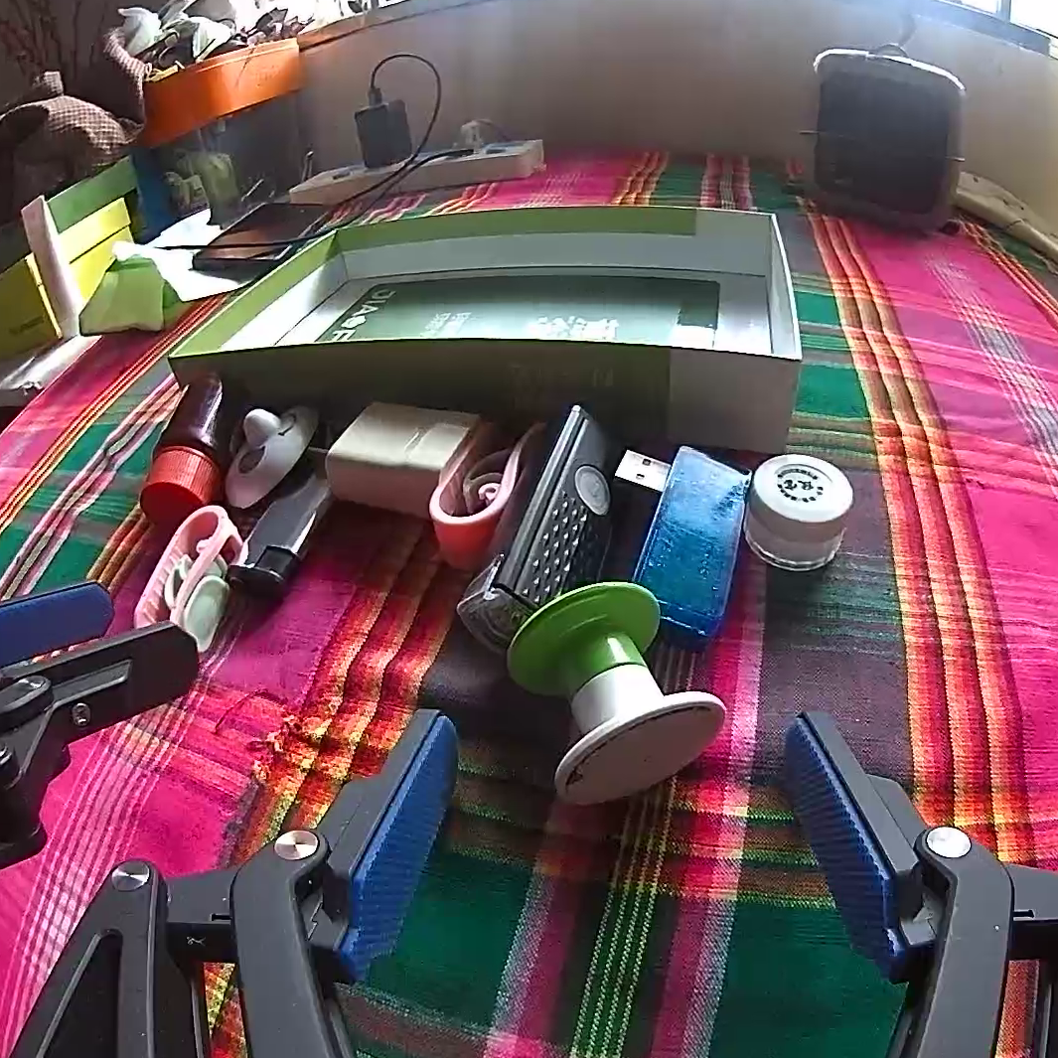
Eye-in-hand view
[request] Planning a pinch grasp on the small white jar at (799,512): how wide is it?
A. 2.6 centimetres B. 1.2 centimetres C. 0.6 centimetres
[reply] A
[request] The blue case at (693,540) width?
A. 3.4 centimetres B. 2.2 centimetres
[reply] B
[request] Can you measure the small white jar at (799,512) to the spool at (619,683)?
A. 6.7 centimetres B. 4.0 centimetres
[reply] A
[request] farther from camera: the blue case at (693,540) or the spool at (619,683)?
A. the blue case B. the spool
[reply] A
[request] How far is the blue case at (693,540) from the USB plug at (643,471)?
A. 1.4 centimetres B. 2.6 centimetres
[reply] B
